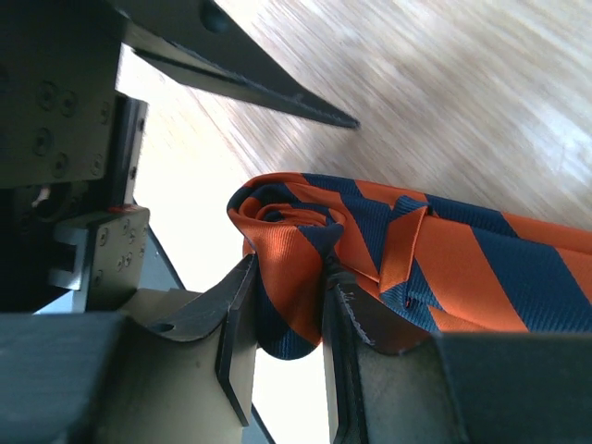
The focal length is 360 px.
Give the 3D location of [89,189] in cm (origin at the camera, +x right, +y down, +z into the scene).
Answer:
(-7.6, -1.2, 13.1)

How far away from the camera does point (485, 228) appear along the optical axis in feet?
0.402

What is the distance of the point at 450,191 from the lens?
0.136m

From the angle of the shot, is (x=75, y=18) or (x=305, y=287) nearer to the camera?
(x=75, y=18)

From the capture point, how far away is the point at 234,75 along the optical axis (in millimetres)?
106

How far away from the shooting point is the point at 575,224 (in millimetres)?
112

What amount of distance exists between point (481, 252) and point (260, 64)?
0.307 ft

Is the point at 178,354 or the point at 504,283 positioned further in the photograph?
the point at 504,283

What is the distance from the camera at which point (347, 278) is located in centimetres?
11.5

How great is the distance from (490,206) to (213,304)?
0.328 ft

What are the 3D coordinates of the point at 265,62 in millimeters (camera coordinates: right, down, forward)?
(-10, -49, 112)

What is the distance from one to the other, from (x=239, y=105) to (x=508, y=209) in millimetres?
147

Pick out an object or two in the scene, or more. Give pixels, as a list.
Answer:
- small roll (289, 222)

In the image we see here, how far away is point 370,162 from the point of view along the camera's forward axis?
0.156m

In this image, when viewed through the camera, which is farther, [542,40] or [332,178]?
[332,178]

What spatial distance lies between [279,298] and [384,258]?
46 millimetres

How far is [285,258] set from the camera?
0.118m

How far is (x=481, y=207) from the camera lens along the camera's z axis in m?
0.124
